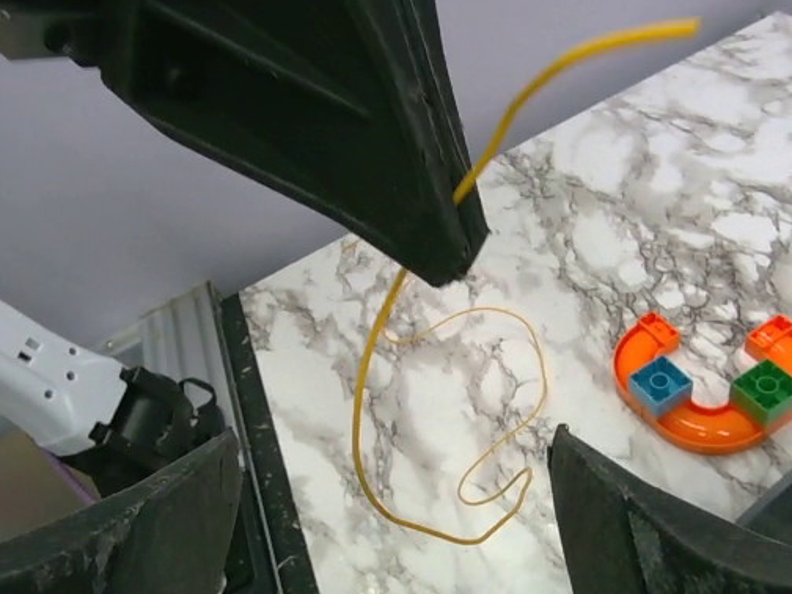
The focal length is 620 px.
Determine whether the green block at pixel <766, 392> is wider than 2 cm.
yes
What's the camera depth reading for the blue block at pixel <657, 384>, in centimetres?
44.5 cm
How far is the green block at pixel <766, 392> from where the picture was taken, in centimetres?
40.3 cm
